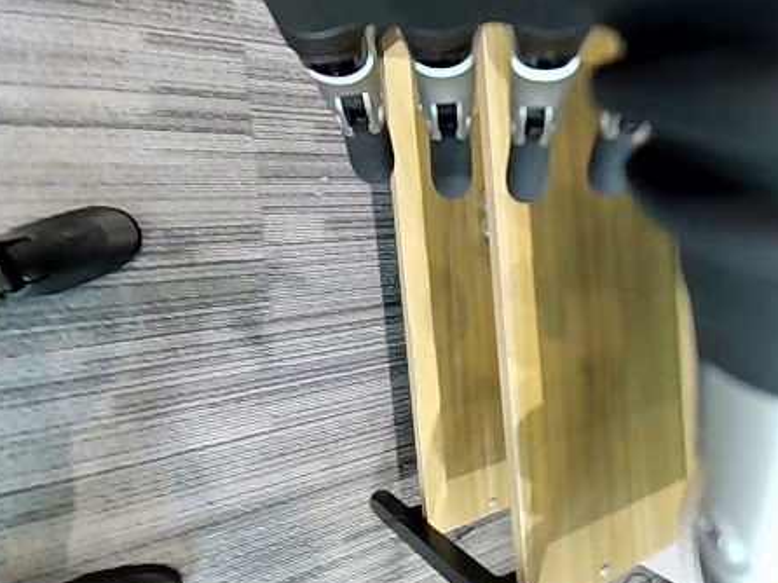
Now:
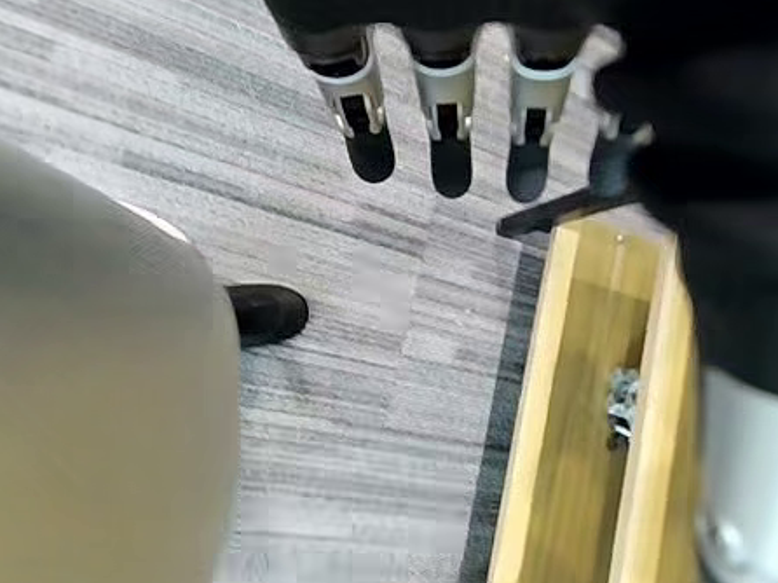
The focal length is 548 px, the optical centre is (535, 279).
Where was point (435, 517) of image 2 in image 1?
[355, 382]
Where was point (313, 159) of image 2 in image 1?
[76, 50]
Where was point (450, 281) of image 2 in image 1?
[294, 152]
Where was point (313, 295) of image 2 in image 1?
[138, 208]
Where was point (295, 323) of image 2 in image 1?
[128, 243]
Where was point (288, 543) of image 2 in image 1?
[213, 453]
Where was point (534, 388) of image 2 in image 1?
[410, 240]
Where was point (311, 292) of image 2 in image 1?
[134, 204]
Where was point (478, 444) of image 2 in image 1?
[376, 305]
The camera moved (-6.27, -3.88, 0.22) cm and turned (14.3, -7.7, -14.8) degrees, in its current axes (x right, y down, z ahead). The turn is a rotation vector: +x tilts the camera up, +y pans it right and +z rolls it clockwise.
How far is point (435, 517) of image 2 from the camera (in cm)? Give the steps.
Match in image 1: (355, 382)
Lens distortion: small
Corrected for the turn = (355, 382) rotated by (-14.3, 7.7, 14.8) degrees = (385, 482)
Parallax in x = 385 - 435 = -50 px
Pixels from centre = 385 - 535 = -150 px
Depth = (focal length × move right - pixels from centre × move ahead) / parallax = (548 × (-6.27) - (-150) × 0.22) / (-50) = (-3435.96 - (-33)) / (-50) = -3402.96 / (-50) = 68.1 cm
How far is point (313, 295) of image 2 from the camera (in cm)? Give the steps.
Match in image 1: (138, 208)
Lens distortion: small
Corrected for the turn = (138, 208) rotated by (-14.3, 7.7, 14.8) degrees = (258, 264)
Parallax in x = 258 - 313 = -55 px
Pixels from centre = 258 - 535 = -277 px
Depth = (focal length × move right - pixels from centre × move ahead) / parallax = (548 × (-6.27) - (-277) × 0.22) / (-55) = (-3435.96 - (-60.94)) / (-55) = -3375.02 / (-55) = 61.4 cm
